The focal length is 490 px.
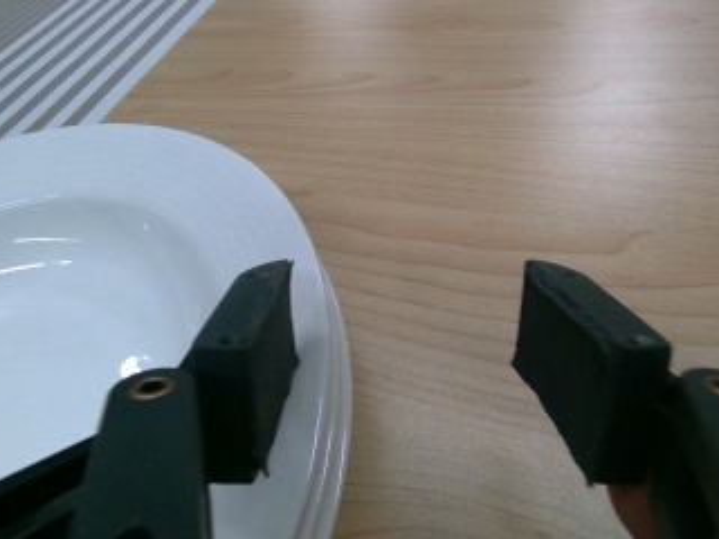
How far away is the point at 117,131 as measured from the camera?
0.562 ft

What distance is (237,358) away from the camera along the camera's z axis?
0.069 m

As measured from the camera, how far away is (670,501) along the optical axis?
64 millimetres

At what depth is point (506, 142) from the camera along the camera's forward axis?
0.220 m

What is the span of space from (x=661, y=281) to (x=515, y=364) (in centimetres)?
9.7

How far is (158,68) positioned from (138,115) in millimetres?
53

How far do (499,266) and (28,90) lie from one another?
1.084 feet

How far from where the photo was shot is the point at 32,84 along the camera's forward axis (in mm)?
331

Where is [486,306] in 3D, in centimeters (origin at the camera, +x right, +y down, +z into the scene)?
(4.4, 1.3, 16.9)

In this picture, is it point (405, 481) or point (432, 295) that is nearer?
point (405, 481)

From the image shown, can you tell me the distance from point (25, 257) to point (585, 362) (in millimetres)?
184

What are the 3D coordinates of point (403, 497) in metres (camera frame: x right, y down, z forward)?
(0.012, 0.064, 0.136)

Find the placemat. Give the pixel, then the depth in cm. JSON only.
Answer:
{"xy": [39, 57], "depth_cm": 35.6}

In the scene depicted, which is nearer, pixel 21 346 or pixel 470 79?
pixel 21 346

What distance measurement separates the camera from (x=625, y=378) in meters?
0.068

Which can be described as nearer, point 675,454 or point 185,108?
point 675,454

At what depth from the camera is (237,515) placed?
0.082 m

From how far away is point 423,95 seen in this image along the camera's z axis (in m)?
0.252
